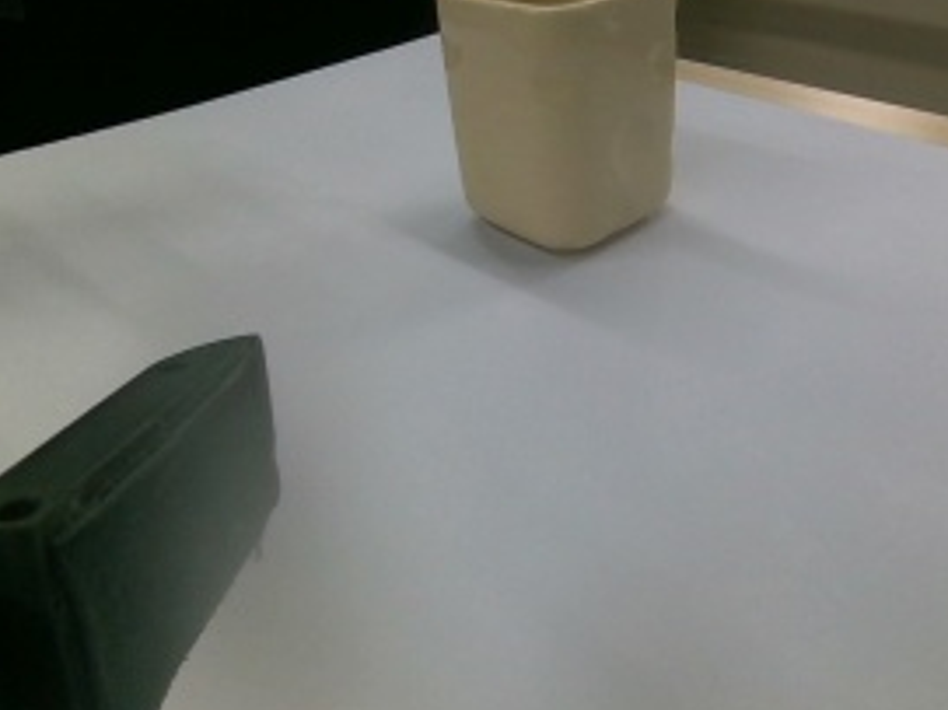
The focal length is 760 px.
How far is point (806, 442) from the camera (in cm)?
24.1
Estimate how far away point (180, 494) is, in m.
0.07
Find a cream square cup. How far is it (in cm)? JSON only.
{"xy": [557, 40], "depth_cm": 28.5}
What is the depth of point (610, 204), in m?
0.34
